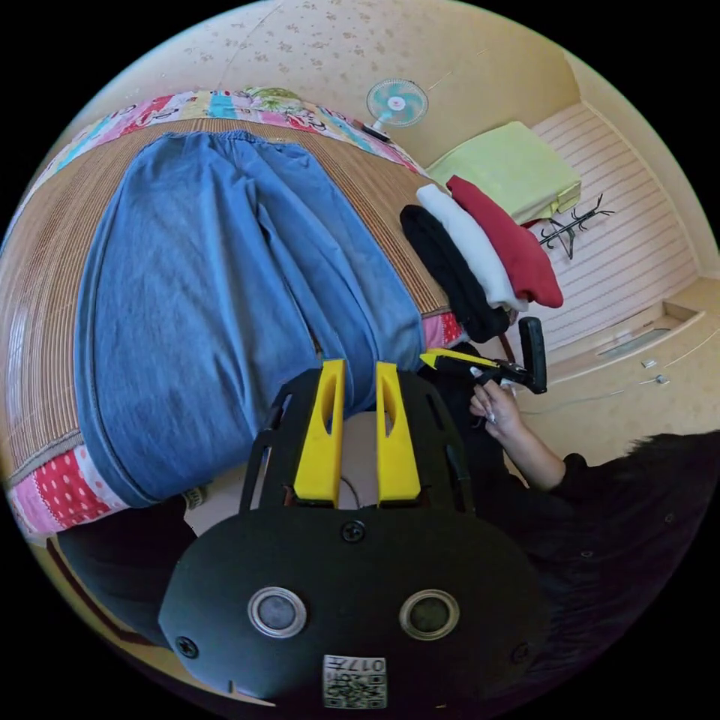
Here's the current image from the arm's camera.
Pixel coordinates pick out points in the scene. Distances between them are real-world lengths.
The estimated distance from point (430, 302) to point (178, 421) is 0.405 m.
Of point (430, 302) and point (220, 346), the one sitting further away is point (430, 302).
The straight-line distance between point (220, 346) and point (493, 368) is 0.353 m.
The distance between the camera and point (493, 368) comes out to 0.295 m.
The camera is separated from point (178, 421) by 0.127 m.
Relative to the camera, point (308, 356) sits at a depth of 0.203 m.
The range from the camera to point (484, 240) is 0.344 m.
